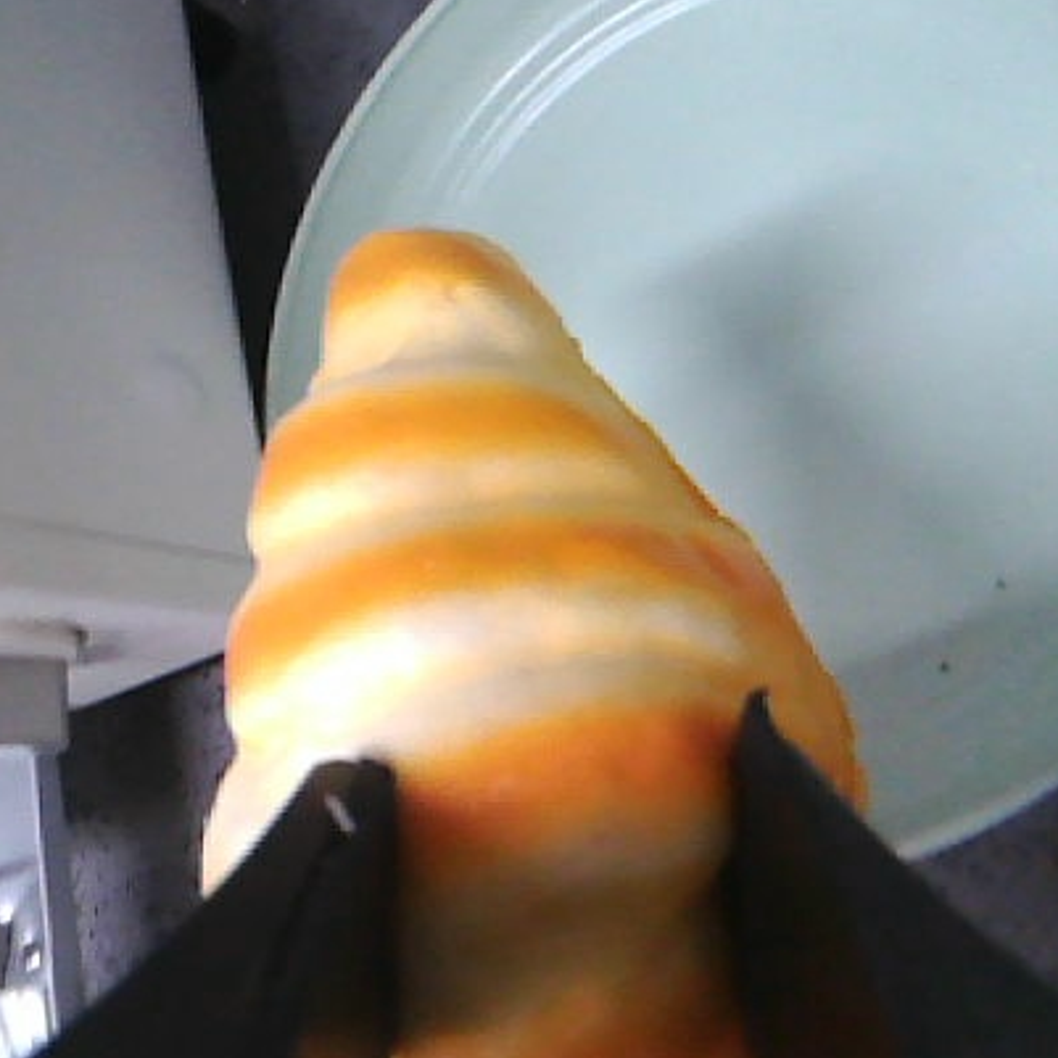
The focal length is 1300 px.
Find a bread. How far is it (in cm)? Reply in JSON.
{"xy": [502, 605], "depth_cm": 12.1}
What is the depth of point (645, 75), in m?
0.27
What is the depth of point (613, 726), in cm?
11.2
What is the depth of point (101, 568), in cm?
22.5
